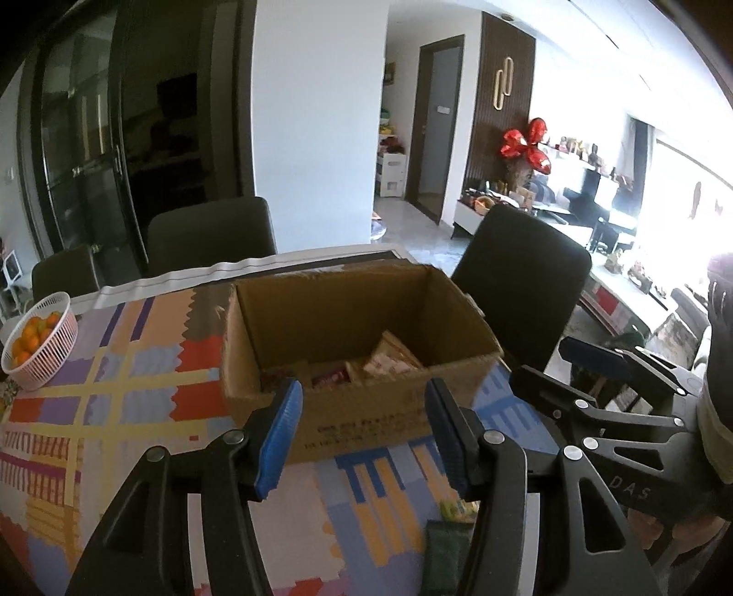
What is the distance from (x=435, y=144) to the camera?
2879 mm

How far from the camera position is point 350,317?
1.123ft

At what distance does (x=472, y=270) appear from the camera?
80.8cm

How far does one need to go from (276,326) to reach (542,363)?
2.216 feet

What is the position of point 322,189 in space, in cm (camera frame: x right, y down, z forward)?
(-19.9, -59.9, 127.8)

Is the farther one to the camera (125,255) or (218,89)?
(125,255)

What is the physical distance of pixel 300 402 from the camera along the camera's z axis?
0.110 metres

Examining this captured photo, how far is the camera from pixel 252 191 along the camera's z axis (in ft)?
3.845

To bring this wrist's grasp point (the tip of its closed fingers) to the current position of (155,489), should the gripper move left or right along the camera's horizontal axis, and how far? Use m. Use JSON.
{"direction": "left", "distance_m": 0.055}

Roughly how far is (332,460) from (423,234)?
2.584 meters

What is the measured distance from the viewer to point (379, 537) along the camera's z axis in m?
0.215

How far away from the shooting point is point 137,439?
25.5 centimetres

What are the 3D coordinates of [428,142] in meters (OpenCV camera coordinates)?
(0.813, -2.112, 2.995)

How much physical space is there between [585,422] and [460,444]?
59mm

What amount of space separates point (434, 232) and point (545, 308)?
7.280 ft

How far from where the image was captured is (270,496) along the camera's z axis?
24.1cm

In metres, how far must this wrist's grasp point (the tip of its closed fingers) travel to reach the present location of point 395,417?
0.130

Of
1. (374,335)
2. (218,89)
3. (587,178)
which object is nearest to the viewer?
(374,335)

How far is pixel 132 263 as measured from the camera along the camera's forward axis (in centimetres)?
123.2

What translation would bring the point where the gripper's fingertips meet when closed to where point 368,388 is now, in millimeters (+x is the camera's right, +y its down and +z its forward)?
(4, 20, 66)

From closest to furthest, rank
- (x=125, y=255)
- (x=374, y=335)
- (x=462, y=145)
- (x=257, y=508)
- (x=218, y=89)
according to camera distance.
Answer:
(x=257, y=508)
(x=374, y=335)
(x=218, y=89)
(x=125, y=255)
(x=462, y=145)

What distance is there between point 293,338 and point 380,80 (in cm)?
129.9

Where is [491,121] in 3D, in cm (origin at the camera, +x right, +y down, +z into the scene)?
(112.3, -166.5, 186.1)

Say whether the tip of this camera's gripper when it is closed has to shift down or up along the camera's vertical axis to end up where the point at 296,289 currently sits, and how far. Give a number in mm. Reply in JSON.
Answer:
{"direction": "up", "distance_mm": 59}

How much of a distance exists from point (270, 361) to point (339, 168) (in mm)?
1161

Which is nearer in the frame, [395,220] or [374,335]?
[374,335]

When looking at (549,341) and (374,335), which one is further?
(549,341)
